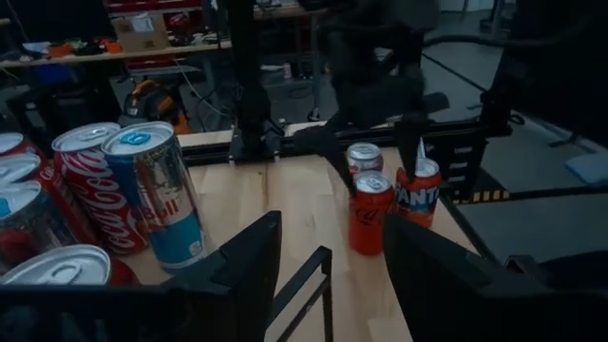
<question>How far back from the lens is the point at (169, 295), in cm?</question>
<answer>around 3.6 cm</answer>
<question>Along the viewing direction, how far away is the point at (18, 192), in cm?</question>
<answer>around 18.3 cm</answer>
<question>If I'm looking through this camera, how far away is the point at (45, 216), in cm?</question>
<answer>around 18.1 cm</answer>
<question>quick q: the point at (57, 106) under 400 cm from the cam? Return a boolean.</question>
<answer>true</answer>
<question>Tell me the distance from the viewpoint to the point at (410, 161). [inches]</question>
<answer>around 14.8 in</answer>
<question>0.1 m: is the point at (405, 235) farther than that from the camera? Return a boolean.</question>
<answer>false</answer>
